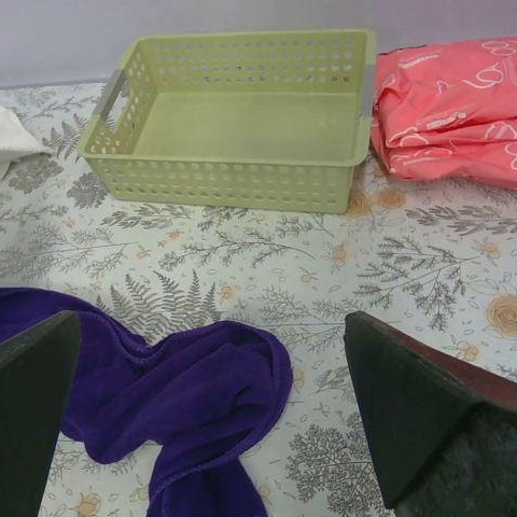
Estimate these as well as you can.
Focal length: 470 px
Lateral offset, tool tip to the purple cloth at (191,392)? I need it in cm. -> 1.7 centimetres left, roughly.
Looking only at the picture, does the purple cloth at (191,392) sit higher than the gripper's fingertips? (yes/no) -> No.
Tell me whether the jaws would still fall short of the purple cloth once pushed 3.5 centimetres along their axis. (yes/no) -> Yes.
